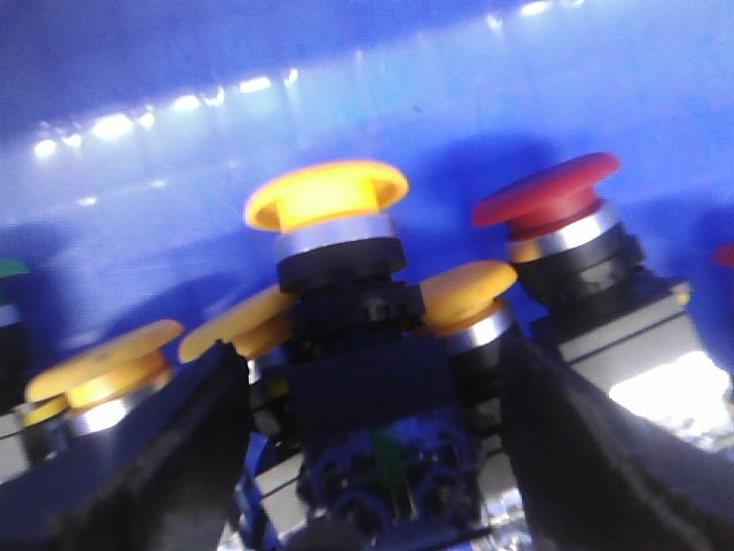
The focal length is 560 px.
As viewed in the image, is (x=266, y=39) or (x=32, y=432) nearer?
(x=32, y=432)

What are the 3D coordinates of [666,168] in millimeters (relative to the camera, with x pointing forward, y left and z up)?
(161, -85, 23)

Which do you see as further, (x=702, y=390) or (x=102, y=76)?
(x=102, y=76)

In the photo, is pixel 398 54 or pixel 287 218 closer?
pixel 287 218

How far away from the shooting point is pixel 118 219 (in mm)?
166

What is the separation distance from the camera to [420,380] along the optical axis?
11.3 cm

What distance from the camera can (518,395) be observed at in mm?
105

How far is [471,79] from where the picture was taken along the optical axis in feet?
0.54

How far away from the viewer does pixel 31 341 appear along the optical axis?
16.5 centimetres

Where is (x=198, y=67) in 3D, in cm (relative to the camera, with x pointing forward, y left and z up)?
(16.7, 5.0, 5.4)

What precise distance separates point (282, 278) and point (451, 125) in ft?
0.24

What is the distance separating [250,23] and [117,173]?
0.194ft

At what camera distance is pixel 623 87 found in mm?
162

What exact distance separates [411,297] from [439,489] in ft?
0.13

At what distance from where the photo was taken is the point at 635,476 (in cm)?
6.9

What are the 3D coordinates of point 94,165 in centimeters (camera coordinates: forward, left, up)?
(16.7, 8.1, 2.5)

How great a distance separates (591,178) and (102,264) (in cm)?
13.5

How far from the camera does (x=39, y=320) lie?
165 millimetres

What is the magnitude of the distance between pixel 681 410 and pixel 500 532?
2.09 inches

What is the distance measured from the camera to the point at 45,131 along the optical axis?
16.8 centimetres

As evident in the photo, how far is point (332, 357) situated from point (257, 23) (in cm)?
10.6
